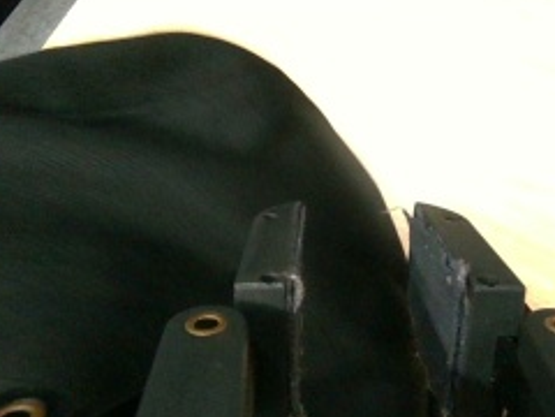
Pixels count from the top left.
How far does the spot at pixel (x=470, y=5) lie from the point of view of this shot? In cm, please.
about 36.5cm
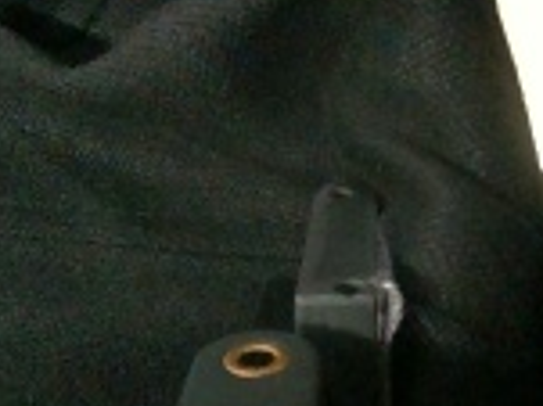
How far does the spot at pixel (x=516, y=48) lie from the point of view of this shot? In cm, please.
about 45.2cm
